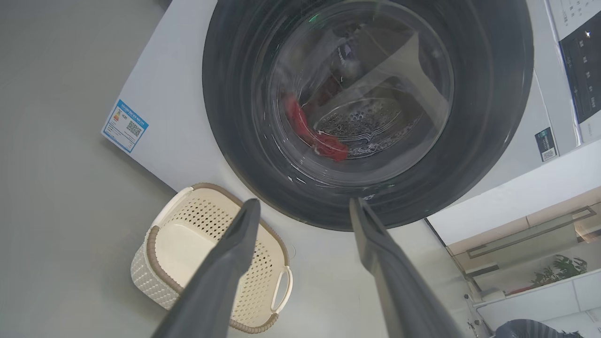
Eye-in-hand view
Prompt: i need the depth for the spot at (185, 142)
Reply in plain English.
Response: Roughly 45.1cm.

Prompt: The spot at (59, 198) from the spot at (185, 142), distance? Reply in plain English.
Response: About 22.3cm apart.

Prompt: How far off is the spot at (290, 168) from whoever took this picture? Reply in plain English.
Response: Its depth is about 45.8cm.

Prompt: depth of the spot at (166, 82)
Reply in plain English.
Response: 39.3cm or so.

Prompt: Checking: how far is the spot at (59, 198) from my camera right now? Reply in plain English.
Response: Roughly 36.5cm.

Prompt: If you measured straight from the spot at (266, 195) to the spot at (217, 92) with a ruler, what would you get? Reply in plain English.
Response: Roughly 20.0cm.

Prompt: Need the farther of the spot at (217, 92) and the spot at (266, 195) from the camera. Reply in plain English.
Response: The more distant is the spot at (266, 195).

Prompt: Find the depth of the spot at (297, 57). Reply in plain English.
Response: Roughly 37.8cm.

